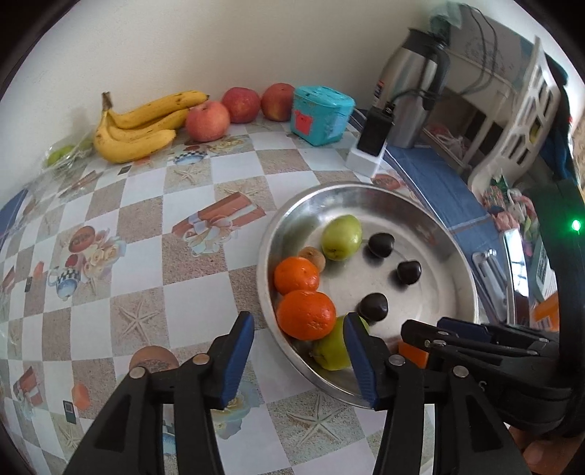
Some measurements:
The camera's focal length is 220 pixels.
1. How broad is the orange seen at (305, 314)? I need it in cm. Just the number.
3.8
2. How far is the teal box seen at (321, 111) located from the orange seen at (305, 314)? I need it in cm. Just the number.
28.0
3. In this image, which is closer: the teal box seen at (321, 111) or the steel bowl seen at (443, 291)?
steel bowl
